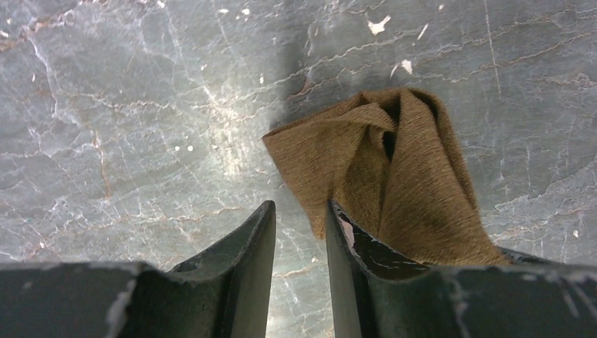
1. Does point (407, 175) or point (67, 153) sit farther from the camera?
point (67, 153)
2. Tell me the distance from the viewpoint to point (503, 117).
~16.6 cm
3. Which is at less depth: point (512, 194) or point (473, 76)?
point (473, 76)
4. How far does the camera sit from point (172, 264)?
~19.9 cm
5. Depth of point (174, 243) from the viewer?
~19.3 cm
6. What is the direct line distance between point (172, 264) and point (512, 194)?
~21.9 cm
